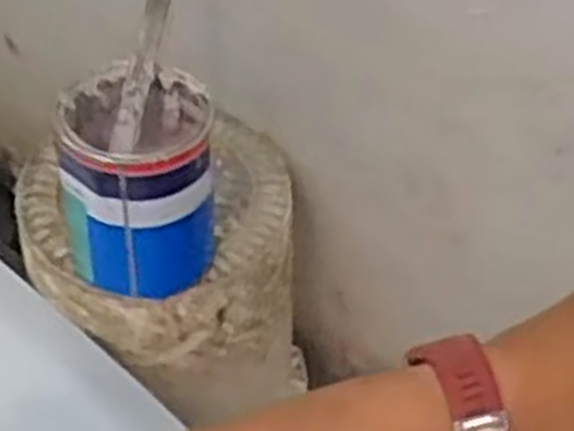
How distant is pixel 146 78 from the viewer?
1.140m

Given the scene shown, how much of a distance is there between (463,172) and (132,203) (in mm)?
354

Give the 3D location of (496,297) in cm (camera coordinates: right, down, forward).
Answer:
(25.8, 10.0, 127.0)

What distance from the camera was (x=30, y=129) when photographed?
5.826ft

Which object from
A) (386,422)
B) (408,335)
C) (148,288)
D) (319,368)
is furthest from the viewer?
(319,368)

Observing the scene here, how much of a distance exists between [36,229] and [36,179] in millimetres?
69

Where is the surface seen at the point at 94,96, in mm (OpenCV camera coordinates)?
(-202, -123, 1133)

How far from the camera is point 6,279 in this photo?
1.300m

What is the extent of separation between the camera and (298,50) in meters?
1.208

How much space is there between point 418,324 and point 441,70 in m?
0.493

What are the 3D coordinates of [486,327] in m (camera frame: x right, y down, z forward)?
(0.260, 0.145, 1.342)

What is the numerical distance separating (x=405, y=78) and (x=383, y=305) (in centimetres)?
46.7

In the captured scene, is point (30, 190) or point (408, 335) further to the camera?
point (408, 335)

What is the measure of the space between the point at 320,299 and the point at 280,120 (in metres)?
0.361

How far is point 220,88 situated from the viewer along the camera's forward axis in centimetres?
133.7

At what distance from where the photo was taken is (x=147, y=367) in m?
1.261

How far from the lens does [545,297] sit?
3.911ft

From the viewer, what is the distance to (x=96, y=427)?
115.2cm

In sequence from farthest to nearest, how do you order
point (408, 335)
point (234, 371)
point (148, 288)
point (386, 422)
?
1. point (408, 335)
2. point (234, 371)
3. point (148, 288)
4. point (386, 422)

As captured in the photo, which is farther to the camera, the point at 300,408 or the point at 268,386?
the point at 268,386

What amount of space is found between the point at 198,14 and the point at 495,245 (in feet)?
1.462

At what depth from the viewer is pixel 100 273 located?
1154 mm

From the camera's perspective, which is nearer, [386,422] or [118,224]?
[386,422]
